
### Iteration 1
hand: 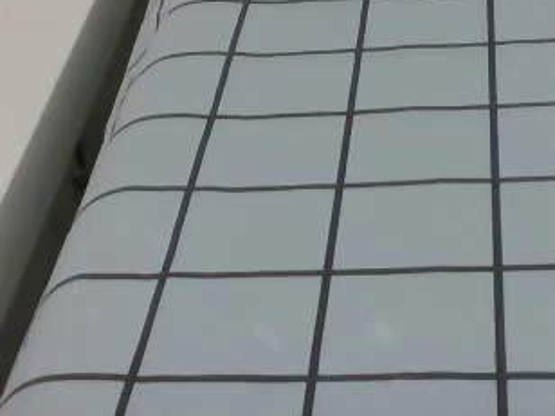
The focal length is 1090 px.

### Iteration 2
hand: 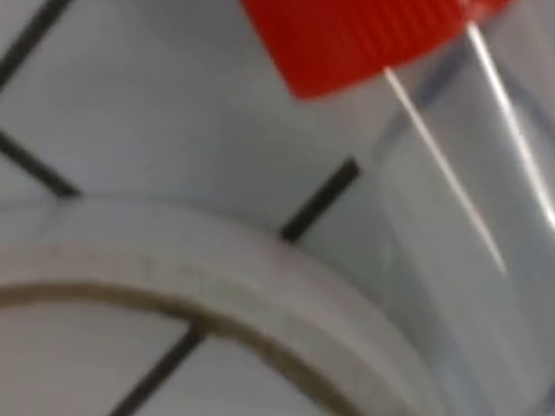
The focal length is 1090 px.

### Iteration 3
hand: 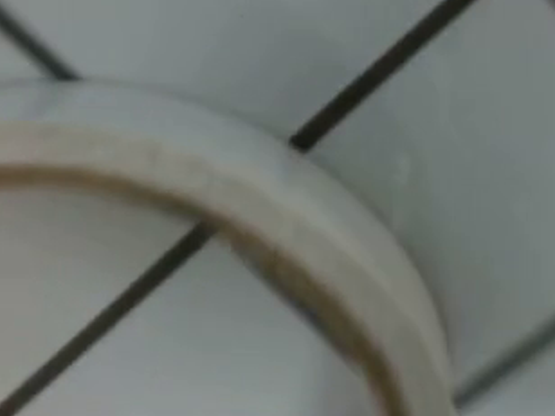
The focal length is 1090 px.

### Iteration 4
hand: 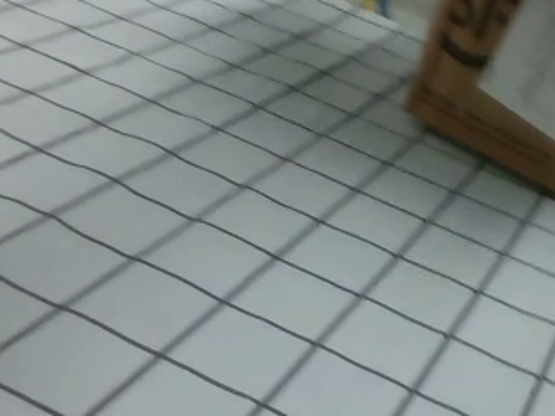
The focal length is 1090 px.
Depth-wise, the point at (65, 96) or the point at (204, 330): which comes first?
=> The point at (204, 330).
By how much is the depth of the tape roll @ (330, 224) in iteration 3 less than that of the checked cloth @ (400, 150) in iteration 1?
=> 8.6 inches.
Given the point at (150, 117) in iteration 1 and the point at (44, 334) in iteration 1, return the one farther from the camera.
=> The point at (150, 117) in iteration 1.
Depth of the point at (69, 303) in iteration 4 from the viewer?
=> 14.9 inches.
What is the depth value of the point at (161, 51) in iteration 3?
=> 5.0 inches.
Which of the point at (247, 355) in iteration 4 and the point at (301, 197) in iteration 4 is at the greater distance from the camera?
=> The point at (301, 197) in iteration 4.
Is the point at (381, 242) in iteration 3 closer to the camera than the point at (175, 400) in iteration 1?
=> Yes.
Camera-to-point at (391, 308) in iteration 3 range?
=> 4.7 inches.
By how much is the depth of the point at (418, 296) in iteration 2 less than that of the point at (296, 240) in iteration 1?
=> 6.9 inches.
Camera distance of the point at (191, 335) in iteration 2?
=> 5.6 inches.
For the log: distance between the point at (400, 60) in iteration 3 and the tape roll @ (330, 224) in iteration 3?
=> 0.8 inches.
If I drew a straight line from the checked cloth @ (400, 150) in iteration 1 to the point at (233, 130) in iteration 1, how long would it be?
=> 2.2 inches.
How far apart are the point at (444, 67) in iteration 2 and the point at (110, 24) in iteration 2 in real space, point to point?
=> 1.5 inches.
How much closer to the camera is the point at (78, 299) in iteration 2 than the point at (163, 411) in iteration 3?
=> 0.9 inches.
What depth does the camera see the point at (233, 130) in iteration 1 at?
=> 14.1 inches.
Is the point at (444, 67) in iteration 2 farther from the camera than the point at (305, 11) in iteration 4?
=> No.
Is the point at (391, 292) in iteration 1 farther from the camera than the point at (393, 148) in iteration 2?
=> Yes.
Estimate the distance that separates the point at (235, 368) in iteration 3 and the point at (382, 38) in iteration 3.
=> 1.9 inches.
